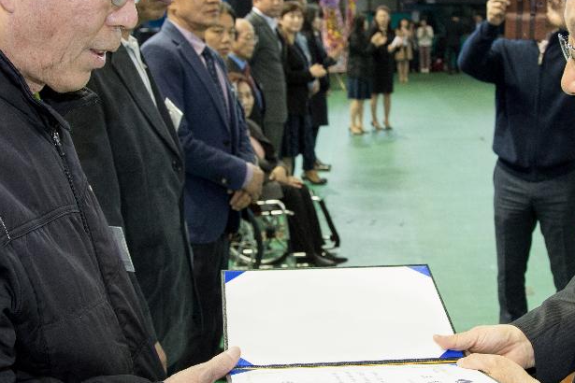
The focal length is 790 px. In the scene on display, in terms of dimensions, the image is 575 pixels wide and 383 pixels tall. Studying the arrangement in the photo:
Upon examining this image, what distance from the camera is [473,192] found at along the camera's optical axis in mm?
7079

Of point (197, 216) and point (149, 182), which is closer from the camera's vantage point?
point (149, 182)

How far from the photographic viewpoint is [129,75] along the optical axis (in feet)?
7.30

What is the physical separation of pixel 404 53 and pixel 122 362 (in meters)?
17.4

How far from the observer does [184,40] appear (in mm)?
3072

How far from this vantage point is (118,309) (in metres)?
1.35

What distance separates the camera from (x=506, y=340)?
1530 mm

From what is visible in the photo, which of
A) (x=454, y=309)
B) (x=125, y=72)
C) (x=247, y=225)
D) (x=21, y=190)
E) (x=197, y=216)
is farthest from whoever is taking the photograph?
(x=247, y=225)

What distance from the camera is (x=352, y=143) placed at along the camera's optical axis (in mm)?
9778

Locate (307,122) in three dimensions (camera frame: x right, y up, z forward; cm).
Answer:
(19, 65, 747)

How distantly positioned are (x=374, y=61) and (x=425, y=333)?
9048mm

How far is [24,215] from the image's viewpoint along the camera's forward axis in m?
1.16

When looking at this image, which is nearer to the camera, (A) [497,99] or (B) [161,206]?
(B) [161,206]

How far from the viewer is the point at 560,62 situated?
3.32 m

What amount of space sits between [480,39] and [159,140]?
1724mm

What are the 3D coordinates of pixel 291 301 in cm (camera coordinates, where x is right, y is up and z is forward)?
(1, -22, 162)

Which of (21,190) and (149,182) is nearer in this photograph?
(21,190)

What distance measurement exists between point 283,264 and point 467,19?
17.6 meters

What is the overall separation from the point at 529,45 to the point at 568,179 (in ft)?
2.03

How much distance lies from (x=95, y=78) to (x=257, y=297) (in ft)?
2.70

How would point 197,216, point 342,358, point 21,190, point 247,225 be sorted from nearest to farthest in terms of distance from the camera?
point 21,190 → point 342,358 → point 197,216 → point 247,225

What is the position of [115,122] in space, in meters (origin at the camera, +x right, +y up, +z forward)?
(-0.46, 0.19, 2.17)

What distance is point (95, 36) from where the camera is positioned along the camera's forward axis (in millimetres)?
1348
